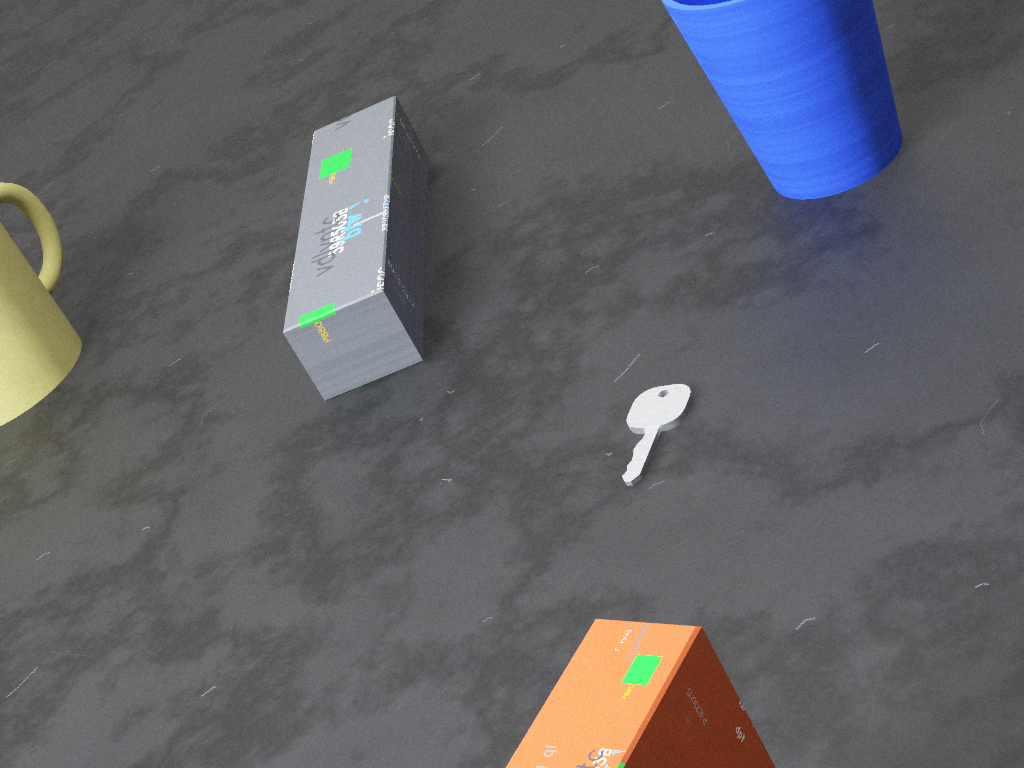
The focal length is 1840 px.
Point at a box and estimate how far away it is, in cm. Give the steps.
Pixel: (361, 252)
Endpoints: (296, 246), (425, 250)
Size in pixels = sqrt((425 - 296)^2 + (250 - 246)^2) = 129 px
True size: about 5.7 cm
Depth = focal length * true size / size in pixels = 1840 * 5.7 / 129 = 81.3 cm
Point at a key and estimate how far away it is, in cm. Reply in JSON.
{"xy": [653, 421], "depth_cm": 62.2}
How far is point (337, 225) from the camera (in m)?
0.778
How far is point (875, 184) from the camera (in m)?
0.688
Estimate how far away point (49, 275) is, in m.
0.912
